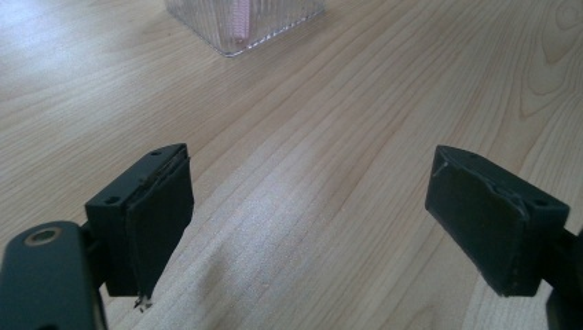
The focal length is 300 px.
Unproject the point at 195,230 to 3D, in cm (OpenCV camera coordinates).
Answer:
(-4.4, 3.0, 13.6)

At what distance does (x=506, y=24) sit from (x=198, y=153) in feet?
0.880

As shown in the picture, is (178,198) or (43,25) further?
(43,25)

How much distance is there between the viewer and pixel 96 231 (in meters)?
0.069

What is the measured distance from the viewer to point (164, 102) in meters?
0.175

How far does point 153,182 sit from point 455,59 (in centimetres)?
22.2

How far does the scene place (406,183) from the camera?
0.157 meters

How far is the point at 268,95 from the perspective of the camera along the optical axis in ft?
0.603

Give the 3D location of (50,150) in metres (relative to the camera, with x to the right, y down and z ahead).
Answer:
(-0.125, -0.008, 0.153)

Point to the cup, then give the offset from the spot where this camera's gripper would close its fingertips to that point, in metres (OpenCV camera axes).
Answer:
(239, 21), offset (-0.044, -0.096, 0.083)

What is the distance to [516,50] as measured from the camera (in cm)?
22.7

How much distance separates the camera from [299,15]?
22.4 cm

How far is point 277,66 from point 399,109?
8.4 centimetres

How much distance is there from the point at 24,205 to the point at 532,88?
305 millimetres

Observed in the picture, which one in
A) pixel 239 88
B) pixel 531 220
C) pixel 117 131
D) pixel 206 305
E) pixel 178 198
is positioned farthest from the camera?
pixel 239 88

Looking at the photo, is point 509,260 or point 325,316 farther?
point 325,316

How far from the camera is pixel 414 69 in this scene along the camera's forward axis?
206 millimetres

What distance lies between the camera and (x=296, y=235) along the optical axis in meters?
0.138
